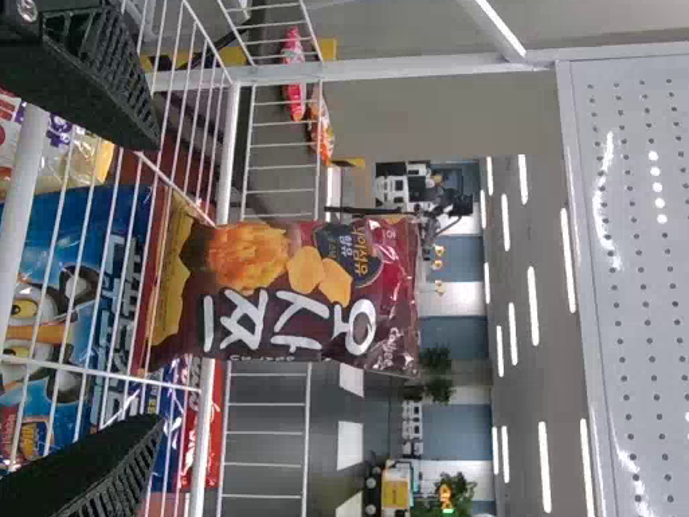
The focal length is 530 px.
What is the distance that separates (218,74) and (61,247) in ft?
0.84

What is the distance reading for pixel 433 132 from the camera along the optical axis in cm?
230.9

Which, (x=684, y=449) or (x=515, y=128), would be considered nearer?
(x=684, y=449)

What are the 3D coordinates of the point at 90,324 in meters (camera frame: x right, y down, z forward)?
(-0.216, 0.057, 0.459)

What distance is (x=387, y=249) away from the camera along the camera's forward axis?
19.13 inches

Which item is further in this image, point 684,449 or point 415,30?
point 415,30

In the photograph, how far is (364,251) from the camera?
1.527 ft

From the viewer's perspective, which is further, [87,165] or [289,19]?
[289,19]

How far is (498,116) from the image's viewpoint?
2.19 m

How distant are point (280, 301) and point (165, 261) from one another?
0.09 metres

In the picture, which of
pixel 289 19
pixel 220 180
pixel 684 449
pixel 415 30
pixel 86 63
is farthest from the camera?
pixel 415 30

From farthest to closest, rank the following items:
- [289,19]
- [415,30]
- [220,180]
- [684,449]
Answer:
[415,30]
[289,19]
[220,180]
[684,449]

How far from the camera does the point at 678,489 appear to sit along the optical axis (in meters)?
0.41

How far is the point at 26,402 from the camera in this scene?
0.42 metres

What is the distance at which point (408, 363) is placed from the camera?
1.570 ft

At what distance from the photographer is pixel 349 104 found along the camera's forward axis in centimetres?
212.0

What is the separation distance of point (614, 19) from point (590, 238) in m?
1.64

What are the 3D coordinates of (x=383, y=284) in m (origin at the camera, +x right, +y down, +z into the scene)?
(0.035, 0.023, 0.470)

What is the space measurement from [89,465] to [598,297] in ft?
1.45

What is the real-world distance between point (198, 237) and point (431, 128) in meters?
2.00

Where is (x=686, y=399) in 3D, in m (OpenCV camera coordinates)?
(0.289, 0.119, 0.425)

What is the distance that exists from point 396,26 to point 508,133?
0.73 m

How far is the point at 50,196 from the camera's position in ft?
1.64
